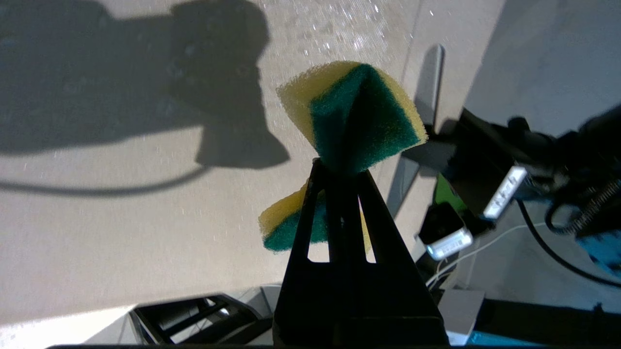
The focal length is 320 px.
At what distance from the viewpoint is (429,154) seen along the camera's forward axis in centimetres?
24.2

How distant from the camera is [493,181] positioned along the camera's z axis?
0.717 ft

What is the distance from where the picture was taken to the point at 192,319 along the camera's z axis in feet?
2.537

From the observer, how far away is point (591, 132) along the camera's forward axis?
237 mm
